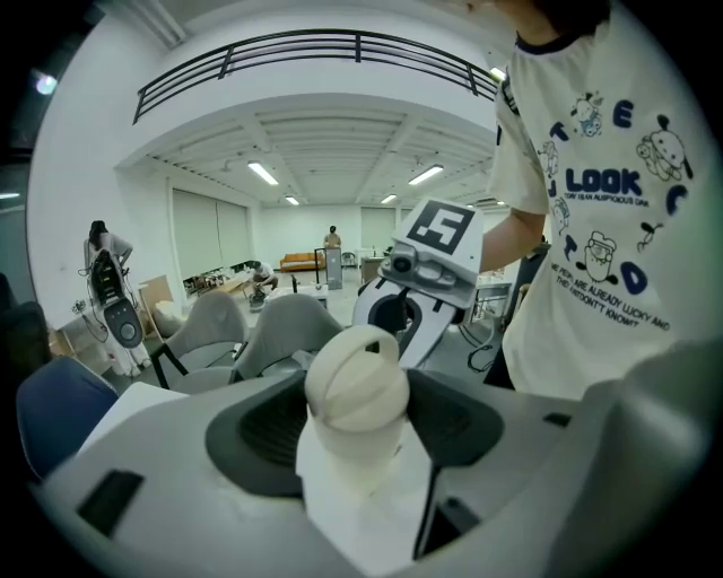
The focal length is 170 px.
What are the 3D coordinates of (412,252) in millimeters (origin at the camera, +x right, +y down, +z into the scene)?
(52, -35, 157)

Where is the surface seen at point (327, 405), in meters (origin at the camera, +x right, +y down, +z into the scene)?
(-0.016, 0.059, 0.075)

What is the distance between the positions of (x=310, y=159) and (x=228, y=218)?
284.6 cm

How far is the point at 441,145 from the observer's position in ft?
6.953

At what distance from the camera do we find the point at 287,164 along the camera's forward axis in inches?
109.76

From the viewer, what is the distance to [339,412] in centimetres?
7.5

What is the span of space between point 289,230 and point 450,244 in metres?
5.787

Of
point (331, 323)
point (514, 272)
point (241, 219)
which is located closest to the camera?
point (331, 323)

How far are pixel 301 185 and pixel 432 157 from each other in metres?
3.343

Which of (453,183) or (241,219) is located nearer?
(453,183)

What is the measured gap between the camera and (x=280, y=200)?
4778 mm

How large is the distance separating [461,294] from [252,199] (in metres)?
6.340

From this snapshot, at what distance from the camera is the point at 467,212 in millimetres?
137

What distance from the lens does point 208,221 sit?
298.4cm

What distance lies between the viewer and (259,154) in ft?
7.180

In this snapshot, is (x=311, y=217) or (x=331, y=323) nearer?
(x=331, y=323)

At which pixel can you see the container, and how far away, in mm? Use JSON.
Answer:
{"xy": [356, 406], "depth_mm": 75}

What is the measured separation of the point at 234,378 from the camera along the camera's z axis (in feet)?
1.405
